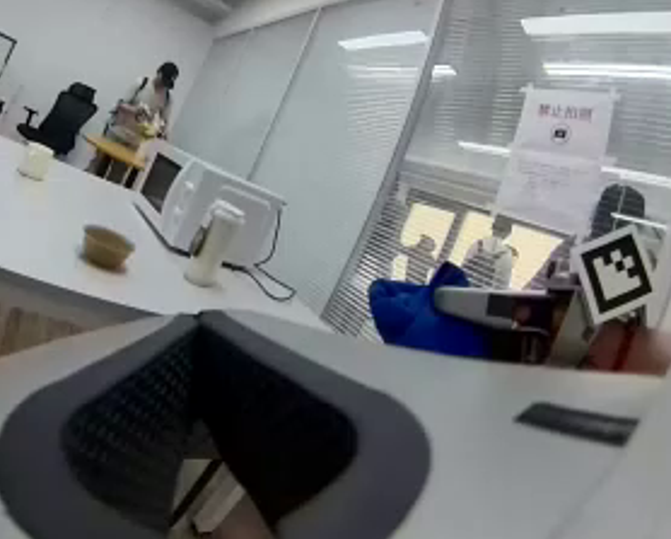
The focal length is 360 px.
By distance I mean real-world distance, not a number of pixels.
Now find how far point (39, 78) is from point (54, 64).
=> 0.7 feet
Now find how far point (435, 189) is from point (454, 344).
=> 4.3 feet
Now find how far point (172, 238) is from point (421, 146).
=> 3.9 feet
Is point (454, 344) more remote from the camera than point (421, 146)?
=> nope
